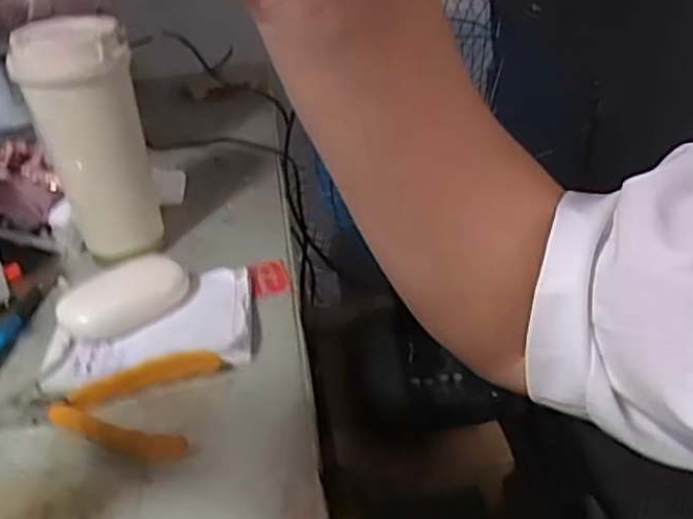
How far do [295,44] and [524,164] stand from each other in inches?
4.80

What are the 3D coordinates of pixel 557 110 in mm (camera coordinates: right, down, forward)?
(455, -322, 1533)

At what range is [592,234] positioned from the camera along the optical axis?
0.287 metres

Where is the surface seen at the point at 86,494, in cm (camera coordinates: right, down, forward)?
(-14.4, 13.0, 39.7)

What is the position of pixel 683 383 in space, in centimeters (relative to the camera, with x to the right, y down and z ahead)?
(12.4, 4.6, 26.1)

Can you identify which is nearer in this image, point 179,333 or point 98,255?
point 179,333

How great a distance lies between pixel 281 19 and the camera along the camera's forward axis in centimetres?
21.3

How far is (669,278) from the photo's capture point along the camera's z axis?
0.835 ft

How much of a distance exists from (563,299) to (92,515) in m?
0.275

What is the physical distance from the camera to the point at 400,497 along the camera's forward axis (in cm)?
88.3

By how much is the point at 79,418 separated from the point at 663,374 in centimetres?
33.7

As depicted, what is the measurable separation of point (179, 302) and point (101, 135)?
0.505 ft

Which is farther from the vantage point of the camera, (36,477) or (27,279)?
(27,279)

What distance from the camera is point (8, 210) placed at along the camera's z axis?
25.18 inches

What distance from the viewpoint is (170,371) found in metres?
0.468

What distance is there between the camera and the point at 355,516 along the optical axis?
897 millimetres

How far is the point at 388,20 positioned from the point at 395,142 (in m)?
0.042

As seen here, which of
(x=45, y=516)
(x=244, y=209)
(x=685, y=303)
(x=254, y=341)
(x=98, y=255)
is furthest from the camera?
(x=244, y=209)

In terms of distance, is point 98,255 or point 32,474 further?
point 98,255

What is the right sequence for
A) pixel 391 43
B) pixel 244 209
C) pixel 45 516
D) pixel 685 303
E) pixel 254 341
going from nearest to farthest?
pixel 391 43, pixel 685 303, pixel 45 516, pixel 254 341, pixel 244 209

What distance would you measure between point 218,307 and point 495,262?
28.6 centimetres

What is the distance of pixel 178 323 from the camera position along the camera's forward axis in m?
0.512

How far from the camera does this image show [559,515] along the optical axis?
843 millimetres
